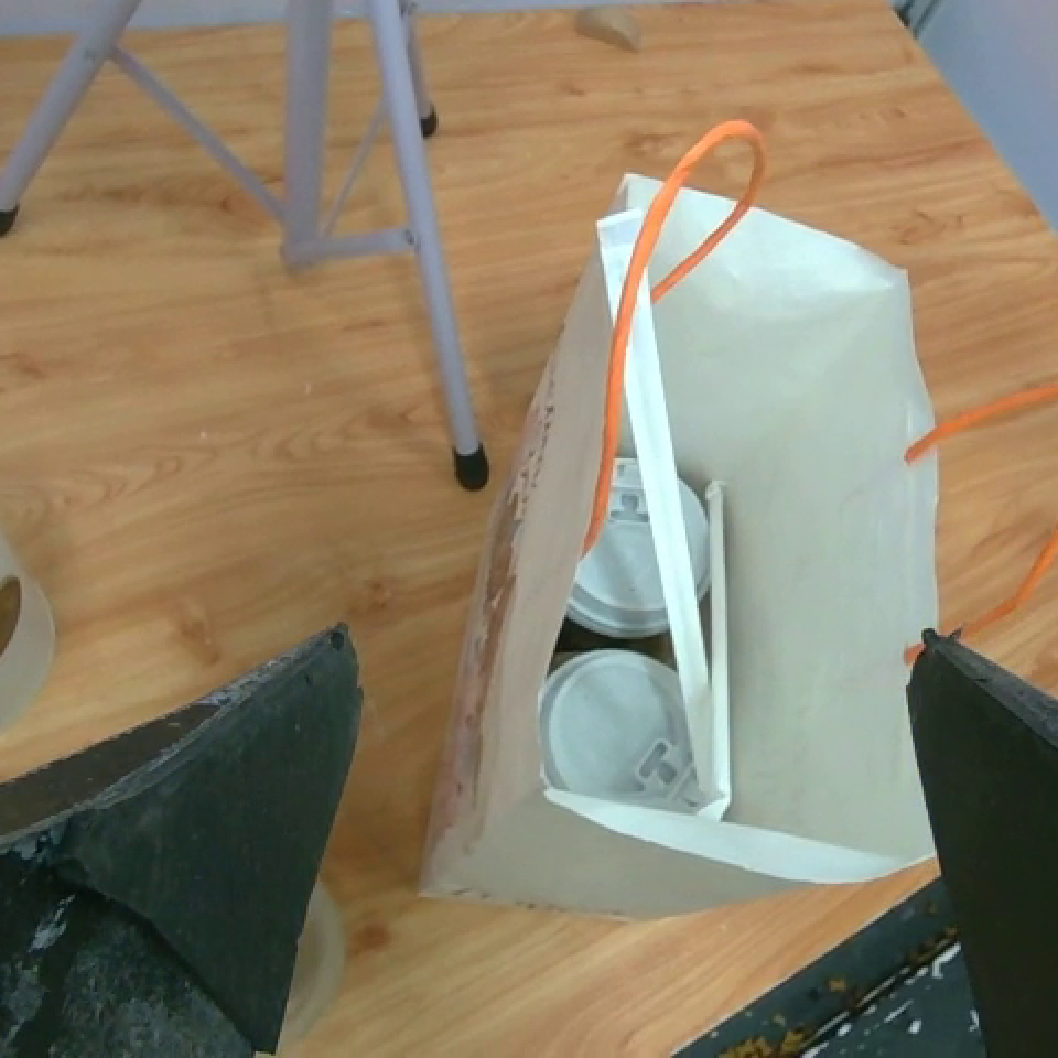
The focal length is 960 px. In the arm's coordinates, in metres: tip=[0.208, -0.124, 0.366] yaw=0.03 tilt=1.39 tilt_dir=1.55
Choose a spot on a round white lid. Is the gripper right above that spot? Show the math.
Round white lid: pixel (616, 605)
Spot straight below the gripper: (509, 797)
Offset right in the picture ≈ 0.067 m
Offset up in the picture ≈ 0.124 m
Picture right, in the arm's axes = (cos(yaw), sin(yaw)) = (cos(0.03), sin(0.03)) = (1.000, 0.030)
Picture up, in the arm's axes = (-sin(yaw), cos(yaw)) = (-0.030, 1.000)
Move = offset right * picture right + offset up * picture up = 0.067 * (1.000, 0.030) + 0.124 * (-0.030, 1.000) = (0.063, 0.126) m
New position = tip + move = (0.208, -0.124) + (0.063, 0.126) = (0.271, 0.002) m
Length of the move = sqrt(0.063^2 + 0.126^2) = 0.141 m
Lined up (within 0.02 m)? 0.141 >= 0.02, so no
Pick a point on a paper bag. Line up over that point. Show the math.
Paper bag: pixel (799, 406)
Spot straight below the gripper: (509, 797)
Offset right in the picture ≈ 0.122 m
Offset up in the picture ≈ 0.188 m
Picture right, in the arm's axes = (cos(yaw), sin(yaw)) = (cos(0.03), sin(0.03)) = (1.000, 0.030)
Picture up, in the arm's axes = (-sin(yaw), cos(yaw)) = (-0.030, 1.000)
Move = offset right * picture right + offset up * picture up = 0.122 * (1.000, 0.030) + 0.188 * (-0.030, 1.000) = (0.116, 0.192) m
New position = tip + move = (0.208, -0.124) + (0.116, 0.192) = (0.324, 0.068) m
Length of the move = sqrt(0.116^2 + 0.192^2) = 0.224 m
Lined up before the move (within 0.02 m)? 0.224 >= 0.02, so no
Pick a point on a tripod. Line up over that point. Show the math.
Tripod: pixel (311, 243)
Spot straight below the gripper: (509, 797)
Offset right in the picture ≈ -0.101 m
Offset up in the picture ≈ 0.328 m
Picture right, in the arm's axes = (cos(yaw), sin(yaw)) = (cos(0.03), sin(0.03)) = (1.000, 0.030)
Picture up, in the arm's axes = (-sin(yaw), cos(yaw)) = (-0.030, 1.000)
Move = offset right * picture right + offset up * picture up = -0.101 * (1.000, 0.030) + 0.328 * (-0.030, 1.000) = (-0.111, 0.325) m
New position = tip + move = (0.208, -0.124) + (-0.111, 0.325) = (0.097, 0.201) m
Length of the move = sqrt((-0.111)^2 + 0.325^2) = 0.343 m
Lined up before the move (within 0.02 m)? 0.343 >= 0.02, so no
